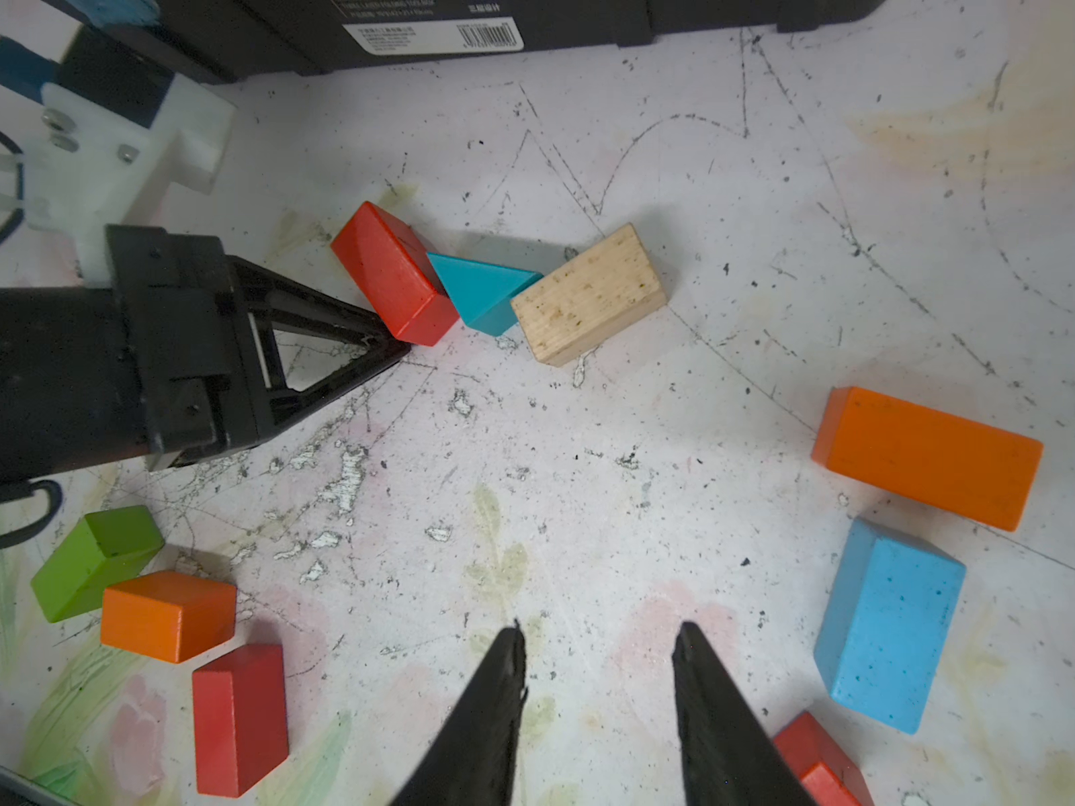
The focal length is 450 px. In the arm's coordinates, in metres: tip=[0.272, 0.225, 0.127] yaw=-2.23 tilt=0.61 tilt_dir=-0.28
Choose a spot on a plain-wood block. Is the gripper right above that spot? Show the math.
Plain-wood block: at (590, 293)
Going straight down, the gripper lands at: (658, 541)
Gap right in the image ≈ -0.023 m
Gap up in the image ≈ 0.098 m
Image right, in the arm's axes = (cos(yaw), sin(yaw)) = (cos(-2.23), sin(-2.23)) = (-0.612, -0.790)
Image up, in the arm's axes = (-sin(yaw), cos(yaw)) = (0.790, -0.612)
Move = gap right * image right + gap up * image up = -0.023 * (-0.612, -0.790) + 0.098 * (0.790, -0.612) = (0.091, -0.042) m
Goal = tip + move = (0.272, 0.225) + (0.091, -0.042) = (0.363, 0.183) m
Length of the move = sqrt(0.091^2 + (-0.042)^2) = 0.100 m
Lined up (within 0.02 m)? 0.100 >= 0.02, so no
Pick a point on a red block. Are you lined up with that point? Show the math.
Red block: at (396, 273)
Going straight down, the gripper lands at: (658, 541)
Gap right in the image ≈ -0.115 m
Gap up in the image ≈ 0.114 m
Image right, in the arm's axes = (cos(yaw), sin(yaw)) = (cos(-2.23), sin(-2.23)) = (-0.612, -0.790)
Image up, in the arm's axes = (-sin(yaw), cos(yaw)) = (0.790, -0.612)
Move = gap right * image right + gap up * image up = -0.115 * (-0.612, -0.790) + 0.114 * (0.790, -0.612) = (0.160, 0.021) m
Goal = tip + move = (0.272, 0.225) + (0.160, 0.021) = (0.432, 0.246) m
Length of the move = sqrt(0.160^2 + 0.021^2) = 0.161 m
Lined up (within 0.02 m)? 0.161 >= 0.02, so no
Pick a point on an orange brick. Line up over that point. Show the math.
Orange brick: at (926, 458)
Going straight down, the gripper lands at: (658, 541)
Gap right in the image ≈ 0.095 m
Gap up in the image ≈ 0.037 m
Image right, in the arm's axes = (cos(yaw), sin(yaw)) = (cos(-2.23), sin(-2.23)) = (-0.612, -0.790)
Image up, in the arm's axes = (-sin(yaw), cos(yaw)) = (0.790, -0.612)
Move = gap right * image right + gap up * image up = 0.095 * (-0.612, -0.790) + 0.037 * (0.790, -0.612) = (-0.029, -0.098) m
Goal = tip + move = (0.272, 0.225) + (-0.029, -0.098) = (0.243, 0.127) m
Length of the move = sqrt((-0.029)^2 + (-0.098)^2) = 0.102 m
Lined up before the move (within 0.02 m)? 0.102 >= 0.02, so no
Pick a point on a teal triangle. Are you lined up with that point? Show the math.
Teal triangle: at (486, 290)
Going straight down, the gripper lands at: (658, 541)
Gap right in the image ≈ -0.070 m
Gap up in the image ≈ 0.103 m
Image right, in the arm's axes = (cos(yaw), sin(yaw)) = (cos(-2.23), sin(-2.23)) = (-0.612, -0.790)
Image up, in the arm's axes = (-sin(yaw), cos(yaw)) = (0.790, -0.612)
Move = gap right * image right + gap up * image up = -0.070 * (-0.612, -0.790) + 0.103 * (0.790, -0.612) = (0.124, -0.008) m
Goal = tip + move = (0.272, 0.225) + (0.124, -0.008) = (0.396, 0.217) m
Length of the move = sqrt(0.124^2 + (-0.008)^2) = 0.124 m
Lined up (within 0.02 m)? 0.124 >= 0.02, so no
